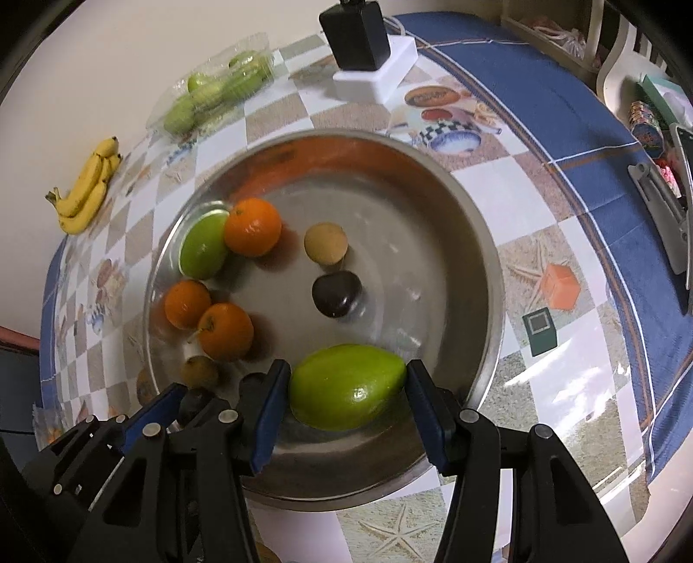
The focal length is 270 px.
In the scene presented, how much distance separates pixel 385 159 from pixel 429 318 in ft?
0.319

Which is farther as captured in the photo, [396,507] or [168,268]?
[168,268]

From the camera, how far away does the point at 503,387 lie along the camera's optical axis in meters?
0.120

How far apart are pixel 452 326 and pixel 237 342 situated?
0.388 ft

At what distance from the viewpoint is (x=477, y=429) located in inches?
2.65

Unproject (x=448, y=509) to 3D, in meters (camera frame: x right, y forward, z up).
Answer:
(0.060, 0.109, -0.122)

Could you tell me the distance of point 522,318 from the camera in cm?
12.6

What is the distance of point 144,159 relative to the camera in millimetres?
291

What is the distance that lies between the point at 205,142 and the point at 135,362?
25.1 cm

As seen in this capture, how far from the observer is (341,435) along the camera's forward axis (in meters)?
0.137

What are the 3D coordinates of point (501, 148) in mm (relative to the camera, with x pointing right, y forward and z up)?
(116, 150, 111)

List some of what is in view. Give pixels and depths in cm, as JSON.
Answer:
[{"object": "bowl", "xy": [485, 269], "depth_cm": 10.8}, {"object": "green mango", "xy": [346, 391], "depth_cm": 9.9}]

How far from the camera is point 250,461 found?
6.1cm

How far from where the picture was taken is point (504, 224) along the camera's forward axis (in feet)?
0.458

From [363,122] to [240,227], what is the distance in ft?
0.444

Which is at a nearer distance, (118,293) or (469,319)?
(469,319)

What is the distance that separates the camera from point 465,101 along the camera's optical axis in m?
0.168

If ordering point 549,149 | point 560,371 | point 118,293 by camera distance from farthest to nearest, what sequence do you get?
1. point 118,293
2. point 549,149
3. point 560,371
